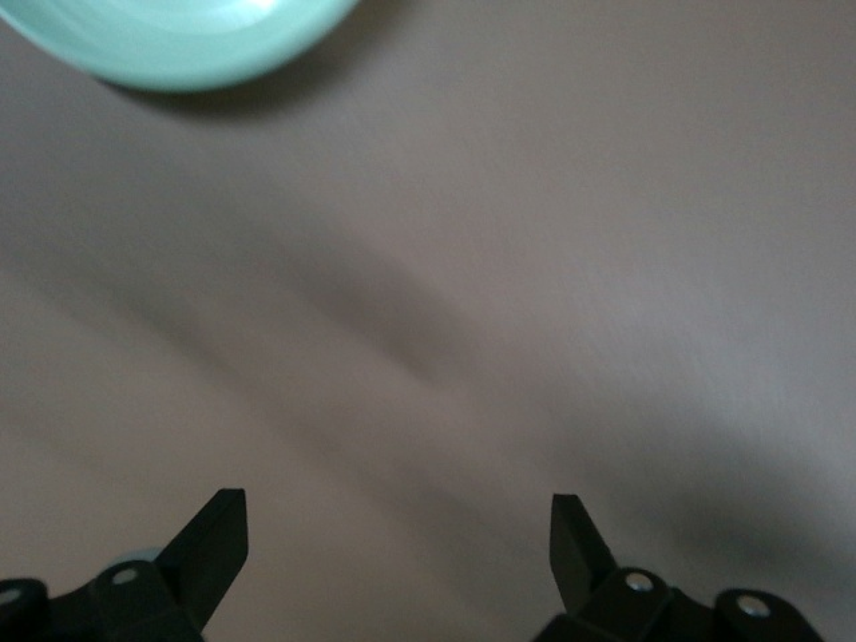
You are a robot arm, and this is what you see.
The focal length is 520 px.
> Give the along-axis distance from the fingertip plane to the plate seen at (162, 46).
Around 6.5 cm to go.
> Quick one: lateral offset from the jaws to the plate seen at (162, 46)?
My estimate is 10.2 cm left.
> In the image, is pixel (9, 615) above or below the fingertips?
In the image, pixel (9, 615) is below the fingertips.
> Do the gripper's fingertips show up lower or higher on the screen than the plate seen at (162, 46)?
In the picture, the gripper's fingertips appear lower than the plate seen at (162, 46).
